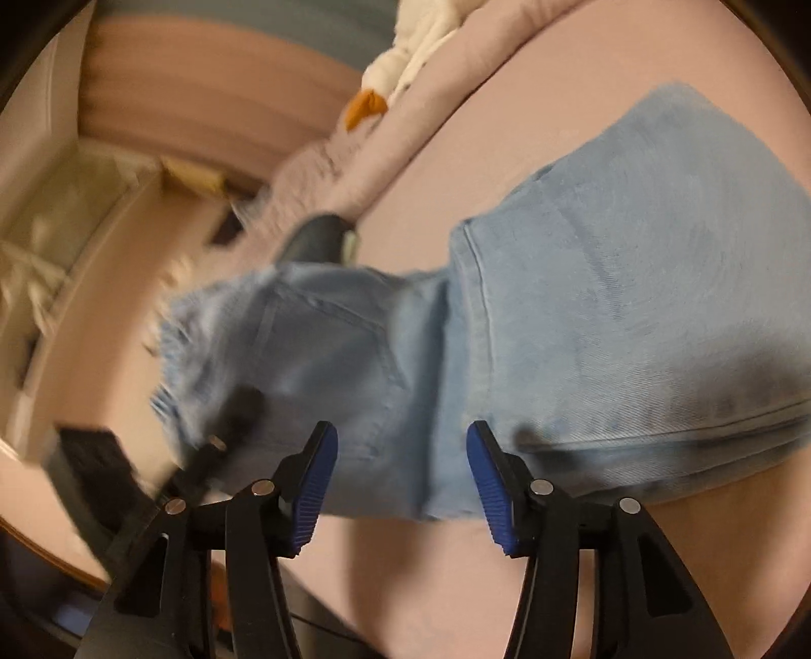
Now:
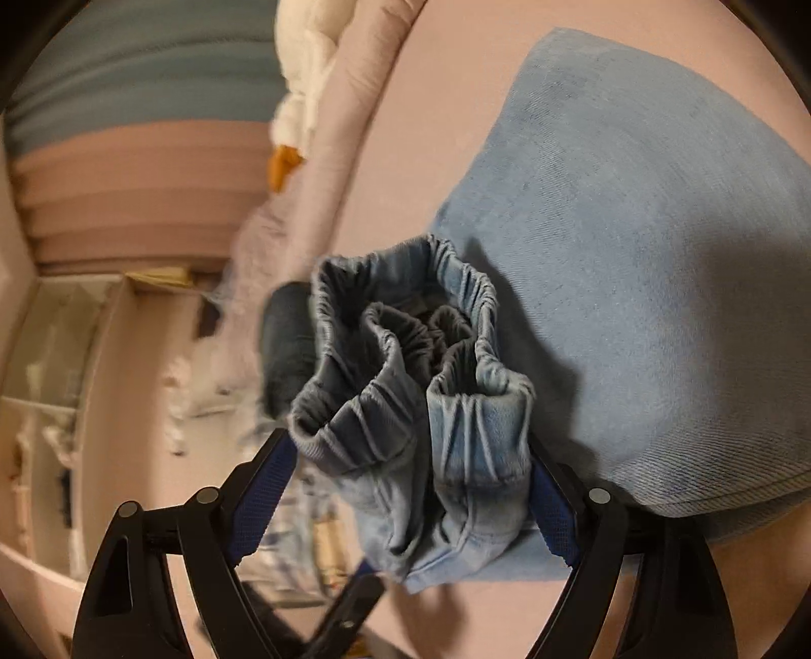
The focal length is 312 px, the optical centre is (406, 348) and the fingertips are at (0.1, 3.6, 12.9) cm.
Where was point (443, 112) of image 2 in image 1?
[550, 106]
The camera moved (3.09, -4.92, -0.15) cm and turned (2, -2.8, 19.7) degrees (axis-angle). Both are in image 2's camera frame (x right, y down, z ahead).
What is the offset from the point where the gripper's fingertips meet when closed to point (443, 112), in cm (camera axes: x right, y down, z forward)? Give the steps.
Match in image 1: (550, 106)
Lens distortion: too large to triangulate
Depth ≈ 19.9 cm
Right of the camera ≈ 3.0 cm
Down from the camera ≈ -19.2 cm
From the fingertips = (right, down, depth) − fingertips = (3.0, -19.2, 19.9) − (0.1, 3.6, 12.9) = (2.9, -22.8, 7.0) cm
Between the fingers? no
